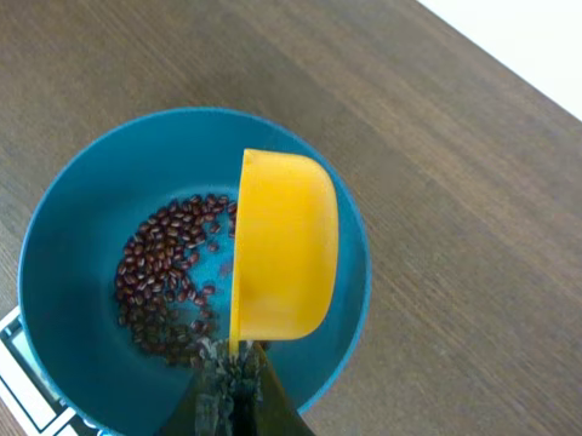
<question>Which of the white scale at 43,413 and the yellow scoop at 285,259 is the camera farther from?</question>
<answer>the white scale</answer>
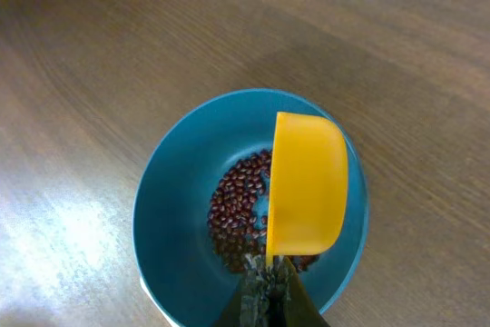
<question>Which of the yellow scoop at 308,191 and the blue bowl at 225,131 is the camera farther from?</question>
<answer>the blue bowl</answer>
